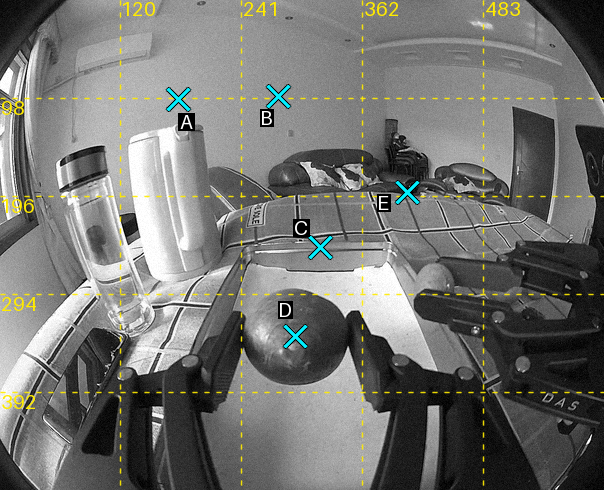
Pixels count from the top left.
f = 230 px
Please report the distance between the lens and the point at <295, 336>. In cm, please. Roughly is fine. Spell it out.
nine centimetres
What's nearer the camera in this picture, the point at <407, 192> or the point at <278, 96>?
the point at <278, 96>
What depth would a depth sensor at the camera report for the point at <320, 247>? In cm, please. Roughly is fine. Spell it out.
twenty-nine centimetres
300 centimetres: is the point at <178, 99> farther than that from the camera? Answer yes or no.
no
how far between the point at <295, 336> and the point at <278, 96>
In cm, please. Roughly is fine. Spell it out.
three hundred four centimetres
